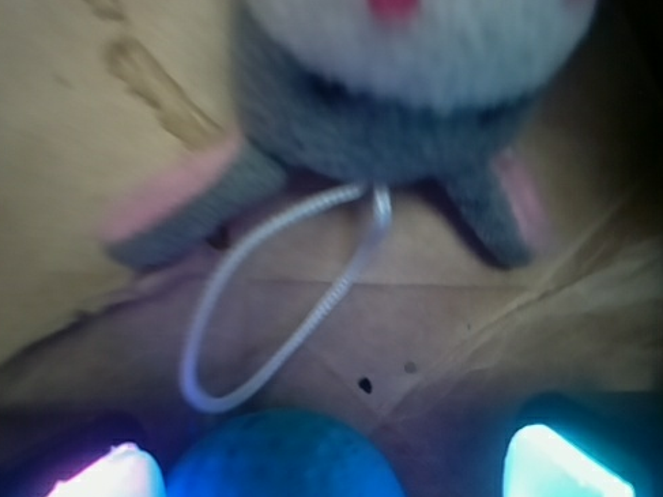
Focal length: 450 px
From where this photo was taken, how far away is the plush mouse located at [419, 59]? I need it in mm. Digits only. 38
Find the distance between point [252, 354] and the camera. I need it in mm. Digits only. 76
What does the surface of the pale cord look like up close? It has a braided, rope-like texture.
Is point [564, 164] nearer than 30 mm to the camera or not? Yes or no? No
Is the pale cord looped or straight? Looped
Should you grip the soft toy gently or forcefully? Gently
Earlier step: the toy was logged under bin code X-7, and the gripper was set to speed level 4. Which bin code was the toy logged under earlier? Bin code X-7
